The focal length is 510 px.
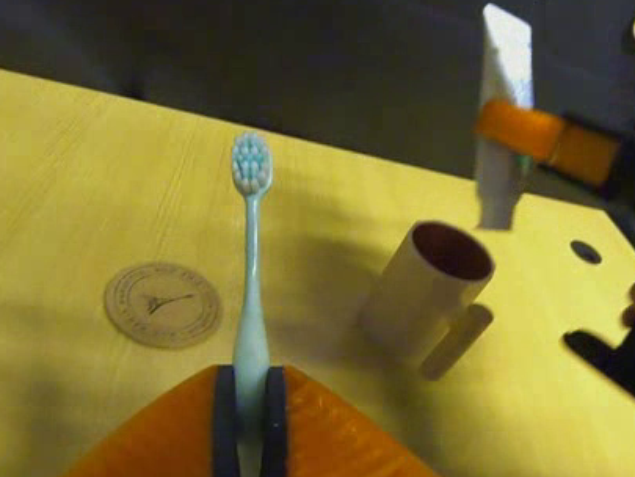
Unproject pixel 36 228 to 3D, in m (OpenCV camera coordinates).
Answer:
(-0.228, -0.002, 0.366)

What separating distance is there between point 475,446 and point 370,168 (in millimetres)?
407

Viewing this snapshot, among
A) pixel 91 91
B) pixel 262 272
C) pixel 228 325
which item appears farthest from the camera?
pixel 91 91

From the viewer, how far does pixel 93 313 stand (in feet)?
1.080

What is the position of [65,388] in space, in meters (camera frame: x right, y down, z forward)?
(-0.152, 0.114, 0.275)

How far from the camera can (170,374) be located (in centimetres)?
31.5

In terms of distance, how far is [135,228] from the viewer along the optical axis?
41.1 cm

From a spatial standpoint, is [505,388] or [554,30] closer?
[505,388]

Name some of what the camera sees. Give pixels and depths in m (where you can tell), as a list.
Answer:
- upright toothpaste tube (507, 65)
- cylindrical handled cup (425, 300): 0.357 m
- round cork coaster (163, 305): 0.359 m

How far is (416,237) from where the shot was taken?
0.393 metres

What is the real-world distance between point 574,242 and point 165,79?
0.595 metres

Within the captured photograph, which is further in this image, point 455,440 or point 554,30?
point 554,30

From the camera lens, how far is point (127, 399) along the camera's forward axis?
0.288 meters

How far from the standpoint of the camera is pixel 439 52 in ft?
1.704

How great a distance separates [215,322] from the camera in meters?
0.365

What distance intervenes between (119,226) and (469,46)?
43.1 cm

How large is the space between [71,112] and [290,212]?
0.281 meters

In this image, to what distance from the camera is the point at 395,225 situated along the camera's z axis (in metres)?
0.545
